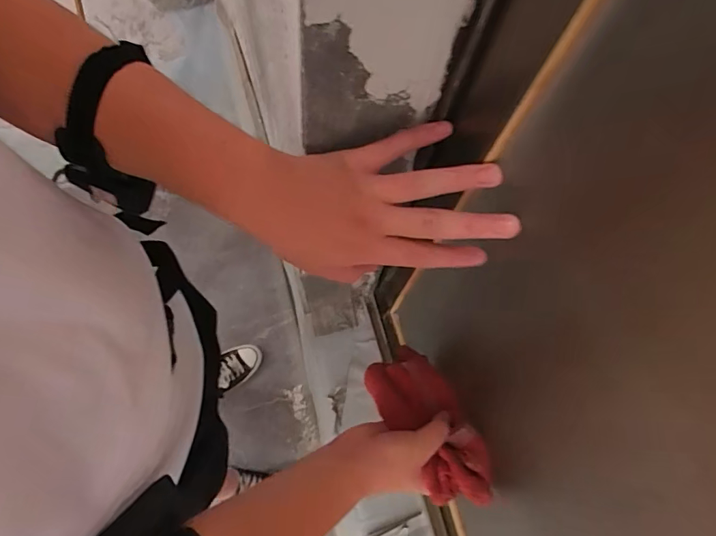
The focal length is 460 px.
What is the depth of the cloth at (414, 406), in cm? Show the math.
Opposite edges: (396, 351), (487, 503)
True span: about 19.8 cm
Apparent span = sqrt((487 - 396)^2 + (503 - 351)^2) = 177 px
Distance = focal length * true span / apparent span = 460 * 19.8 / 177 = 51.5 cm
